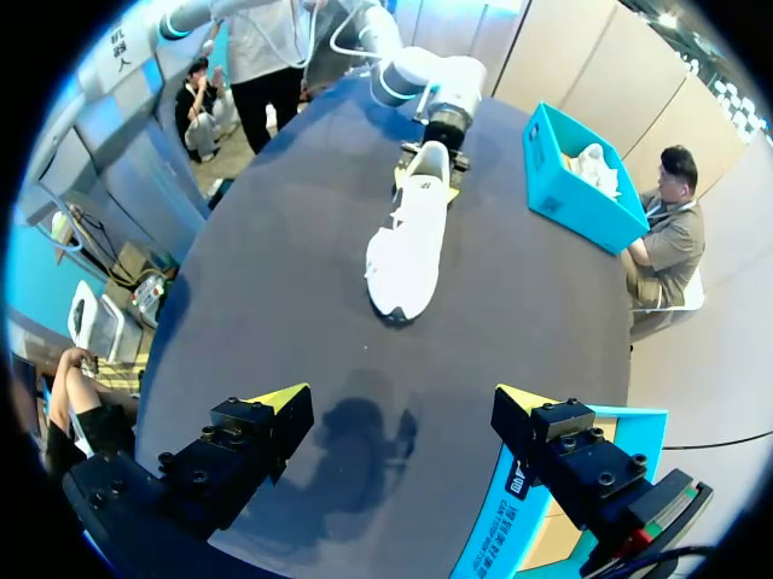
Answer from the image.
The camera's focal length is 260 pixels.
Would you mind estimating how wide the white shoe at 404,250 is?
3.4 inches
depth from camera for the white shoe at 404,250
13.0 inches
